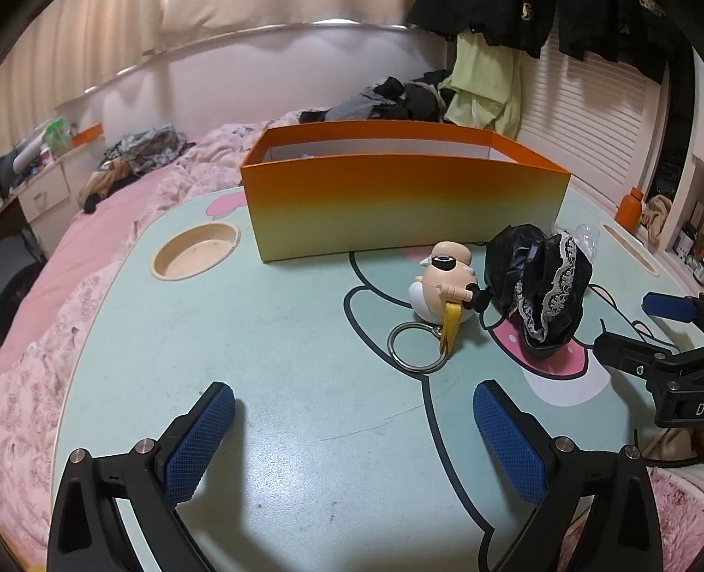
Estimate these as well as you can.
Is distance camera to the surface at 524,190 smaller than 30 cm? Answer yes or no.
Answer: Yes.
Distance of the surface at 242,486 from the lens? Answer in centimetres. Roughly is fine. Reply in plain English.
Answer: From where the picture was taken, the surface at 242,486 is about 8 cm away.
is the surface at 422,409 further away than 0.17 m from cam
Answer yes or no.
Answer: No.
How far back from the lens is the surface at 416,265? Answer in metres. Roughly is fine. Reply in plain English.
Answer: The distance between the lens and the surface at 416,265 is 0.17 m.
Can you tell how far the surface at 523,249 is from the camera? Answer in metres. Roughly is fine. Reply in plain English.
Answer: The surface at 523,249 lies at roughly 0.13 m from the camera.
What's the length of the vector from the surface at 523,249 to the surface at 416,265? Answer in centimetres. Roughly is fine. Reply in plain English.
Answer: Taking depth into account, the surface at 523,249 and the surface at 416,265 are 7 cm apart.
